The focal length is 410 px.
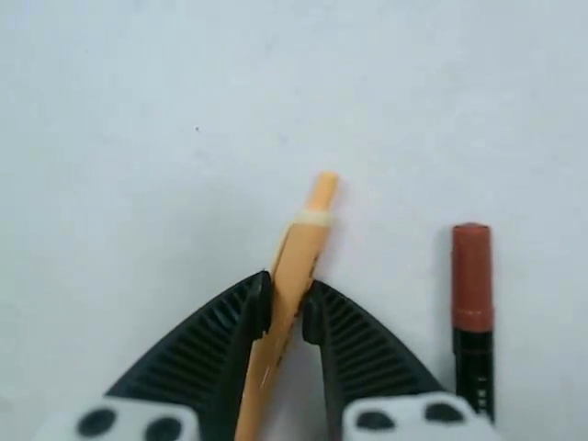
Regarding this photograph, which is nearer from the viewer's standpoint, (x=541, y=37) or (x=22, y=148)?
(x=541, y=37)

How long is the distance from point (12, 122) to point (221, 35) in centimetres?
9.8

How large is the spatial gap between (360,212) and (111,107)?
0.101 m

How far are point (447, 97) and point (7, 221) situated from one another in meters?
0.180

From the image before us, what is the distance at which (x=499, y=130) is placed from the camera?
121mm

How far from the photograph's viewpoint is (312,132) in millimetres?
137

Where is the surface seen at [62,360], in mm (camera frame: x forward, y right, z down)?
(177, -103, 60)

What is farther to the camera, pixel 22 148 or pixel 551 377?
pixel 22 148

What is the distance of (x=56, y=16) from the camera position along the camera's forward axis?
0.159m

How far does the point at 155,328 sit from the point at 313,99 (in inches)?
4.12

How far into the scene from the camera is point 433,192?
128mm

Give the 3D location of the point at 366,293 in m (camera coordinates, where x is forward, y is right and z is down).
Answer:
(0.137, 0.021, 0.024)

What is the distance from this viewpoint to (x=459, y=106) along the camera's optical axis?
0.123 m

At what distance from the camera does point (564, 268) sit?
11.5 cm

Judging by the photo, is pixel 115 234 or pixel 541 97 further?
pixel 115 234

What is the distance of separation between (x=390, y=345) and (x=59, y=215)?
5.55 inches

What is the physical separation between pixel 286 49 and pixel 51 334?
15.2cm

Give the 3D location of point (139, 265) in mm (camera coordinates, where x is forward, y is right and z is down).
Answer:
(159, -63, 17)

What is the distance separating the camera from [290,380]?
0.471 feet

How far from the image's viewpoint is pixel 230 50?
5.58 inches

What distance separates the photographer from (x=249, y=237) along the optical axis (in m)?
0.146
